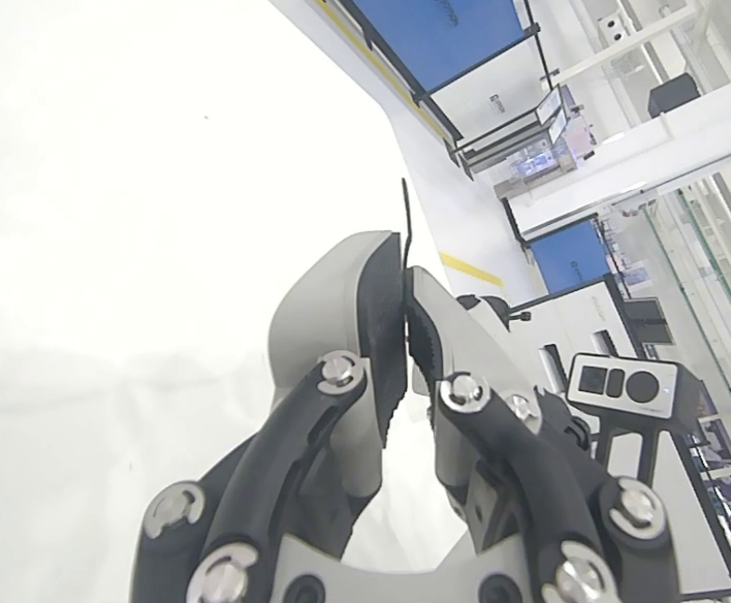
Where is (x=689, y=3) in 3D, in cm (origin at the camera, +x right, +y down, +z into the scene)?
(279.4, -258.0, 345.3)

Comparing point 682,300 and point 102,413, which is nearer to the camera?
point 102,413

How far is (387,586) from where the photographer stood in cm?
6.6

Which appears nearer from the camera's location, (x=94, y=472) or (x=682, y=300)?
(x=94, y=472)

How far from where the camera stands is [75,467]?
196 mm

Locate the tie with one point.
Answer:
(405, 208)

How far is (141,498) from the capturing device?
0.709ft

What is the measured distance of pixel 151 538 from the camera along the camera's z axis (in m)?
0.08

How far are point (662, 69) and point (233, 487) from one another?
5.09 m

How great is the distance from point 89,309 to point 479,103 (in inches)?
119.03

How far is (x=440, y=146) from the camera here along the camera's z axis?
9.719ft

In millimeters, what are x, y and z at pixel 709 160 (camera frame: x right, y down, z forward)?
(2352, -977, 2854)

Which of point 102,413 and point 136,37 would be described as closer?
point 102,413

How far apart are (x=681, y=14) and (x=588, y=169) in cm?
169.3

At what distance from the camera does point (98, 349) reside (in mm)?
213

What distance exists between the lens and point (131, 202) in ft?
0.80

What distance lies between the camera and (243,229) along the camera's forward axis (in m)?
0.32

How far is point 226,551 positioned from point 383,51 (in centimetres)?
253.2
